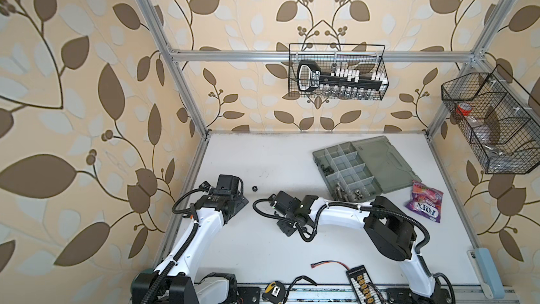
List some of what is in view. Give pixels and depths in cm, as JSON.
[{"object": "yellow black tape measure", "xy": [275, 288], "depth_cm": 74.9}, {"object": "red black cable", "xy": [315, 264], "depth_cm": 82.6}, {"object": "black charger board", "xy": [361, 281], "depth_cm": 77.1}]
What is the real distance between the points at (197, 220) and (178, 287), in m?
0.147
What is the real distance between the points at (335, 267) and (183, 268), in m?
0.543
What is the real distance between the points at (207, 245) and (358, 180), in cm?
65.5
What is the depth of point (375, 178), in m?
1.002
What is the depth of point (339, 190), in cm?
98.8
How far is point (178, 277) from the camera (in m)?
0.420
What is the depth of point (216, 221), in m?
0.552
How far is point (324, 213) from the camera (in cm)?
62.4
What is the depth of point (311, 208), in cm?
65.8
